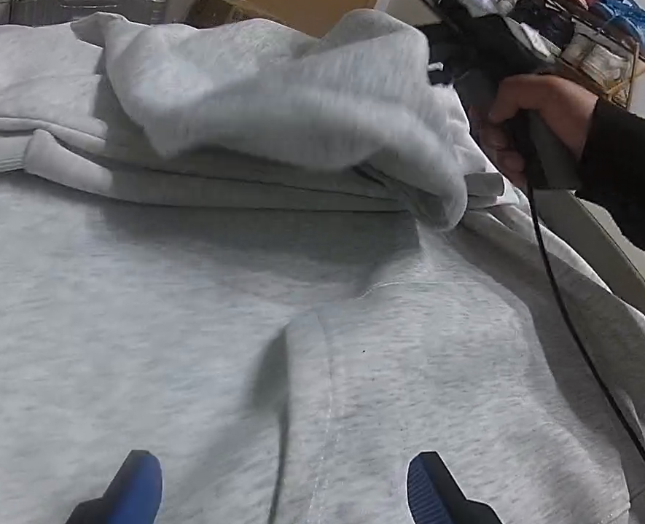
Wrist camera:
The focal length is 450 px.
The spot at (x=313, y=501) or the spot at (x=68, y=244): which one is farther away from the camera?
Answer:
The spot at (x=68, y=244)
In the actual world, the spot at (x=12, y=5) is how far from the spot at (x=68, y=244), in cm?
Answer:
148.2 cm
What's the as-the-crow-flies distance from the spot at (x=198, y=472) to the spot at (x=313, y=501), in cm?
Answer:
4.2 cm
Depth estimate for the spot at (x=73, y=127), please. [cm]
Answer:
22.1 cm
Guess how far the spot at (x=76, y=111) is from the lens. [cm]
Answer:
23.6 cm
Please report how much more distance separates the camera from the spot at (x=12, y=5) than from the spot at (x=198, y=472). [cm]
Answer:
89.8 cm
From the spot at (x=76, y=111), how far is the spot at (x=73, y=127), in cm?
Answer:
2.3 cm
